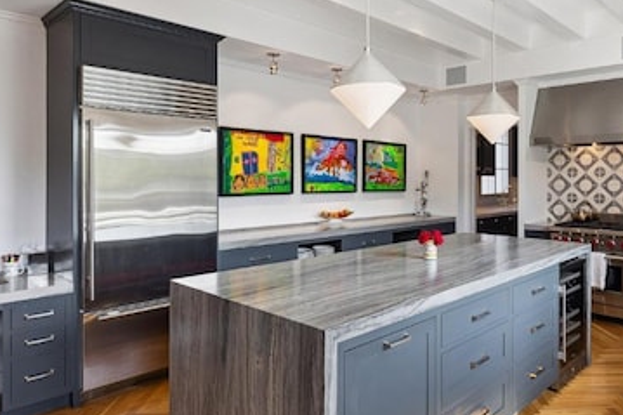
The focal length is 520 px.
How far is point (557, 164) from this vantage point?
18.4 ft

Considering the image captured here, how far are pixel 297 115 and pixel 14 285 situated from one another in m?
2.98

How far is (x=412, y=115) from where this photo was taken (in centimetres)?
652

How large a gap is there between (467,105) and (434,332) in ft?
15.4

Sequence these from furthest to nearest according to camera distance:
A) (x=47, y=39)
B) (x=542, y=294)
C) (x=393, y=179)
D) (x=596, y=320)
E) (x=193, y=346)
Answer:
(x=393, y=179)
(x=596, y=320)
(x=47, y=39)
(x=542, y=294)
(x=193, y=346)

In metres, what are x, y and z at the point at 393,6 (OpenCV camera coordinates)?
(0.67, -1.63, 4.11)

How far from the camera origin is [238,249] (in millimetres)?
4296

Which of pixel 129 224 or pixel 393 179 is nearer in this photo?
pixel 129 224

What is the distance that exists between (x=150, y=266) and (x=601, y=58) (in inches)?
165

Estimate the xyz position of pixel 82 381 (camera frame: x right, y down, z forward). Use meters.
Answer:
(-1.41, 1.08, 3.51)

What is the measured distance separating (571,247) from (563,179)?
246 centimetres

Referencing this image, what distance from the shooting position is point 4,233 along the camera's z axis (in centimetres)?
367

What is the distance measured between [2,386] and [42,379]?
0.66 feet

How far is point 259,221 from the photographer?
17.0 ft

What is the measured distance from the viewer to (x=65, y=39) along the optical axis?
3445mm

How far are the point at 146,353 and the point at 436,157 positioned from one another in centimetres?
416

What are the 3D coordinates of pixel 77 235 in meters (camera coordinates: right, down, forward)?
(-1.42, 0.16, 3.42)

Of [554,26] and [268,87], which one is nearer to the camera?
[554,26]

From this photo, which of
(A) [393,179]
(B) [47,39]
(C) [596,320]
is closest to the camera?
(B) [47,39]

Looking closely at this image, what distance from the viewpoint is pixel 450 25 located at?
4725 mm

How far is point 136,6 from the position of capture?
349 cm

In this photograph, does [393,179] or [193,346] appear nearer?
[193,346]

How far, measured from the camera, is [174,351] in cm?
248
